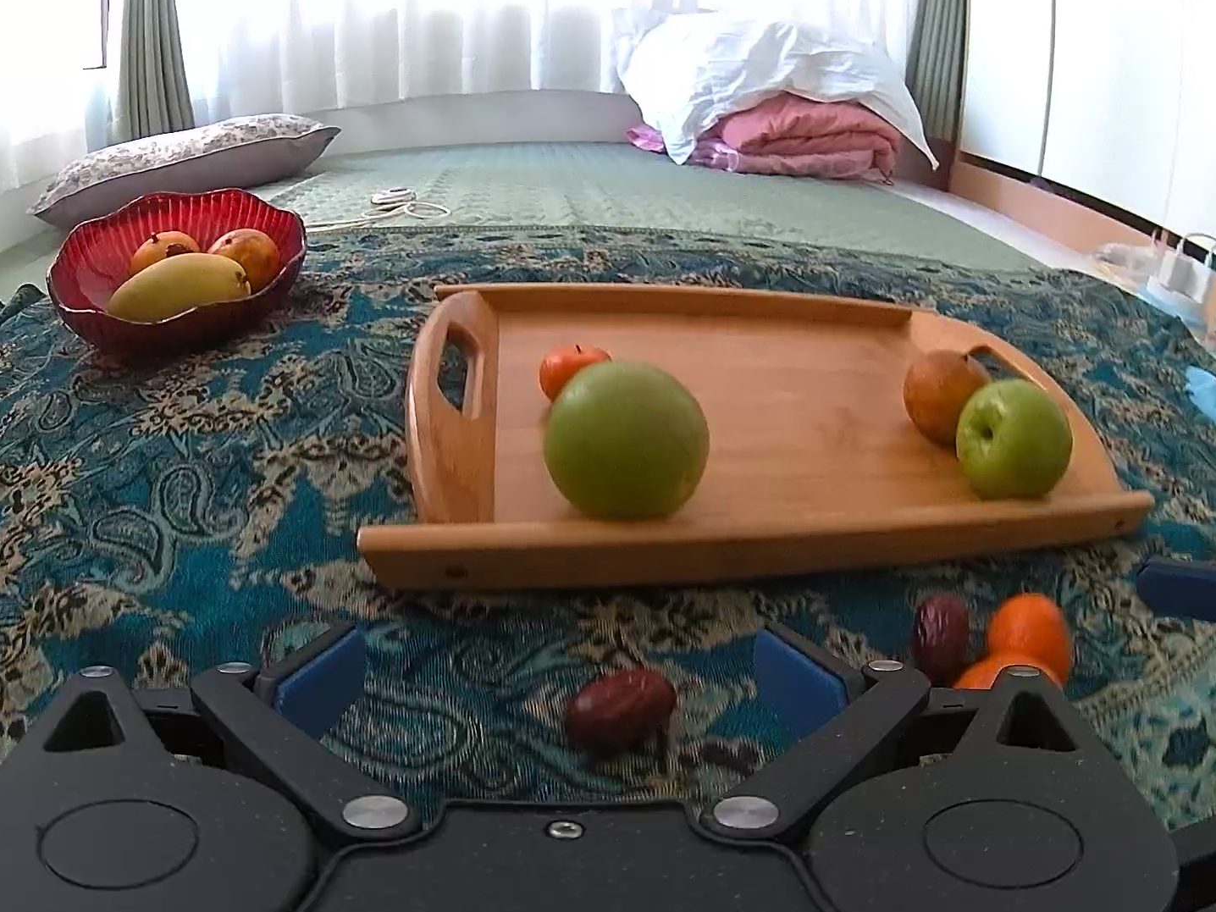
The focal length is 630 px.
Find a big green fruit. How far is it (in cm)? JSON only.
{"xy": [624, 441], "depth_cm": 20.3}
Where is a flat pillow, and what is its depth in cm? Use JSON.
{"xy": [186, 150], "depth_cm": 99.4}
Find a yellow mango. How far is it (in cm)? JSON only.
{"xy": [177, 284], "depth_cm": 36.7}
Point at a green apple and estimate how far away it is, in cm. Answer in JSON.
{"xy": [1012, 439], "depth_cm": 22.2}
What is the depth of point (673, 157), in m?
1.283
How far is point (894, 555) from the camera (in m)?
0.218
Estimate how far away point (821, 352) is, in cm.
38.0
